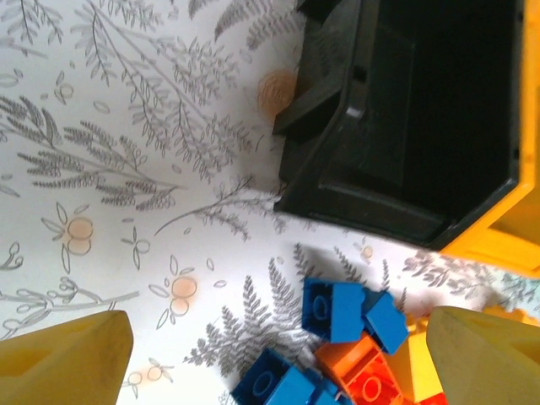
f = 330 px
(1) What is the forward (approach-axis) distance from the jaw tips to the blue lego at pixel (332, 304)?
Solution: 0.065 m
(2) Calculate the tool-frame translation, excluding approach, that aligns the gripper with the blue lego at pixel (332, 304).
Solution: right 0.030 m, down 0.053 m
